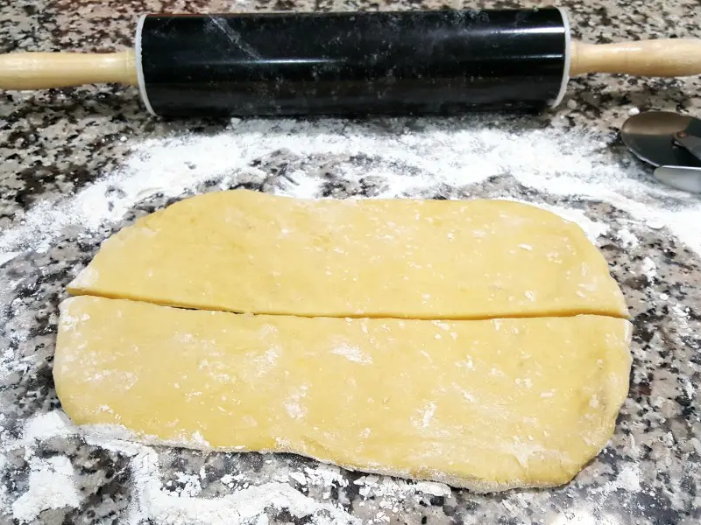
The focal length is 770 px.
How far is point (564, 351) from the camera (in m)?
0.364
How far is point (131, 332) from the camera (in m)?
0.371
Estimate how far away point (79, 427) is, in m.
0.353
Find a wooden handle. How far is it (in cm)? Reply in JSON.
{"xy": [60, 70], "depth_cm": 45.5}
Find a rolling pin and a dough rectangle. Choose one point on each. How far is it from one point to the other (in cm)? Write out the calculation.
Rolling pin: pixel (350, 64), depth ~ 44.9 cm
Dough rectangle: pixel (353, 386), depth ~ 35.5 cm
Gap in the image plane ~ 17.3 cm
Depth gap = 44.9 - 35.5 = 9.4 cm
Total distance = sqrt(gap in the image plane**2 + depth gap**2) = sqrt(17.3**2 + 9.4**2) = 19.7 cm
